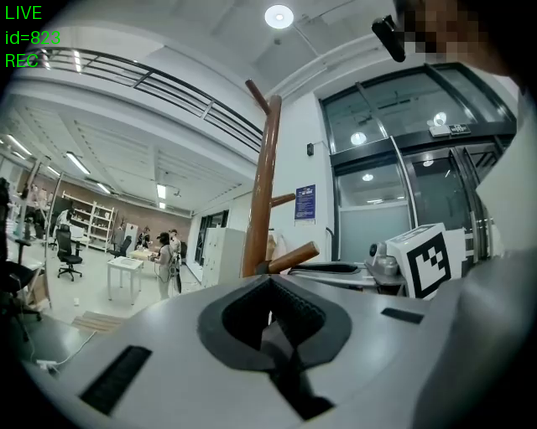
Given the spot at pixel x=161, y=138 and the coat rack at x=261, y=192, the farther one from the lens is the spot at pixel x=161, y=138.
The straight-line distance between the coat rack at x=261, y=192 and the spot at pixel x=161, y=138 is 6.0 ft.
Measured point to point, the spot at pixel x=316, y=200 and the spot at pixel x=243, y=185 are 5.7 ft apart.
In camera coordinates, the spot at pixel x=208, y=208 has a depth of 13.5 ft.
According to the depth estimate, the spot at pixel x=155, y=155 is 5.3 ft from the camera.
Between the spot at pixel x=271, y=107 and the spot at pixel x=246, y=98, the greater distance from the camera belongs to the spot at pixel x=246, y=98.
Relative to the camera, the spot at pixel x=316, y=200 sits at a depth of 5.0 ft.
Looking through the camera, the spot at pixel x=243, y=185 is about 9.0 ft away.
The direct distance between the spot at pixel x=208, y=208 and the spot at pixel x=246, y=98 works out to 11.4 ft.
